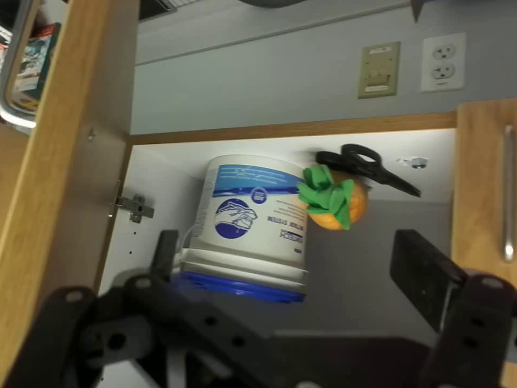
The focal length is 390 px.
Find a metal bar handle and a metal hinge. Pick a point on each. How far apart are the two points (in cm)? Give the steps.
Metal bar handle: at (509, 132), depth ≈ 33.8 cm
Metal hinge: at (140, 210), depth ≈ 62.8 cm
Offset in the image plane ≈ 37.1 cm
Depth offset = 62.8 − 33.8 = 29.0 cm
Distance = √(offset in the image plane² + depth offset²) = √(37.1² + 29.0²) = 47.1 cm
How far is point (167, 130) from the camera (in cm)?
108.3
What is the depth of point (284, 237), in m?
0.535
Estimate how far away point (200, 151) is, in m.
0.587
